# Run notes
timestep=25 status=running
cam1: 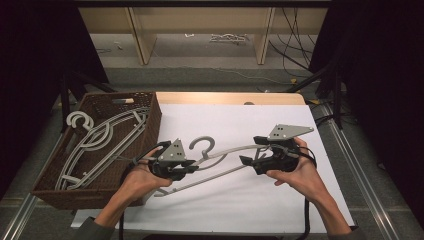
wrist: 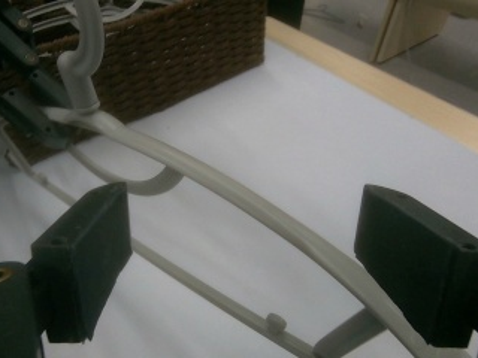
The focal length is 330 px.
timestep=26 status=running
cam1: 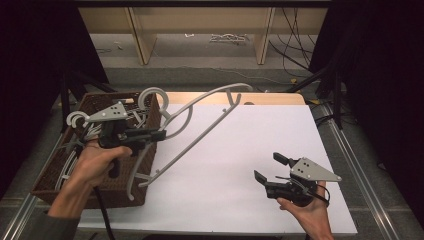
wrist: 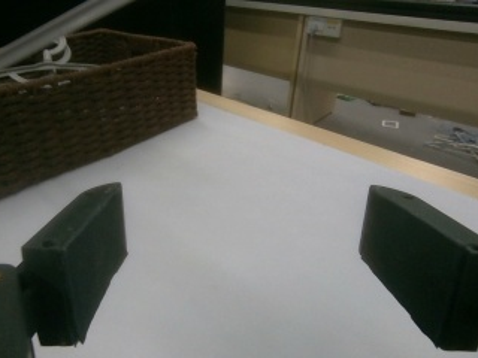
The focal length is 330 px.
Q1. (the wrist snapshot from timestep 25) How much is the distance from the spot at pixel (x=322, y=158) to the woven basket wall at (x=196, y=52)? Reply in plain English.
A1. Going straight from the spot at pixel (x=322, y=158) to the woven basket wall at (x=196, y=52) covers 204 mm.

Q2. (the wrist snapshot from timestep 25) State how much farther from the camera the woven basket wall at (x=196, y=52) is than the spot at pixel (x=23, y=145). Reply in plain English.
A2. The depth gap between the spot at pixel (x=23, y=145) and the farther woven basket wall at (x=196, y=52) is 73 mm.

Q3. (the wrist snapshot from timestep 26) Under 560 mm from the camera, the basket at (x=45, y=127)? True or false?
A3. true

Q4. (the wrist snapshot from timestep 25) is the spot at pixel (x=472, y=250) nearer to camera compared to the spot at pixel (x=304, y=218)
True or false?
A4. true

